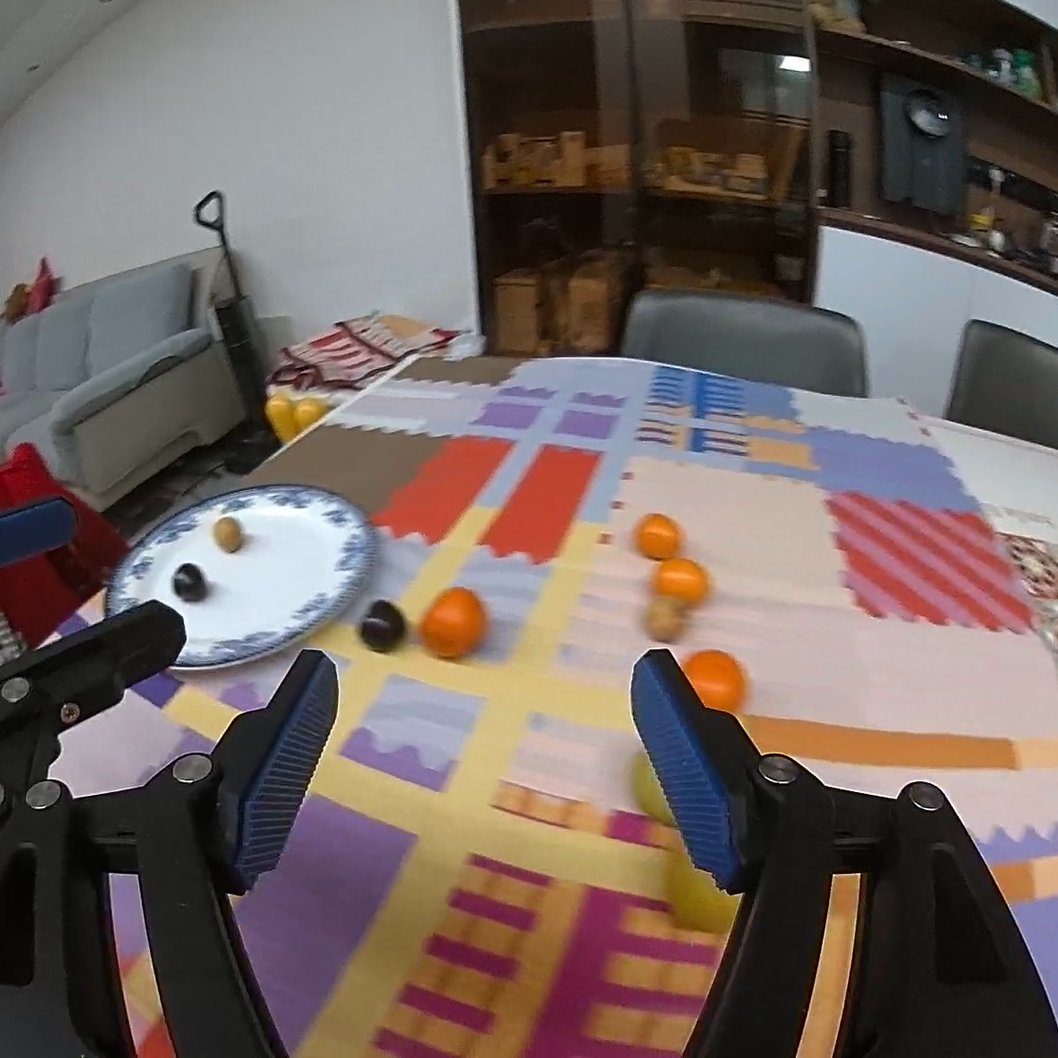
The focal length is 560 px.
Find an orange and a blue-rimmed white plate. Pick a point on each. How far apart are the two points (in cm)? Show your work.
Orange: pixel (454, 626), depth ~ 29.8 cm
Blue-rimmed white plate: pixel (304, 561), depth ~ 39.6 cm
Difference in the image plane ~ 12.0 cm
Depth difference = 39.6 - 29.8 = 9.8 cm
Total distance = sqrt(difference in the image plane**2 + depth difference**2) = sqrt(12.0**2 + 9.8**2) = 15.5 cm
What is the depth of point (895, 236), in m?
0.823
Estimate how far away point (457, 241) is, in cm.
161.1
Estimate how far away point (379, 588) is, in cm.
37.4
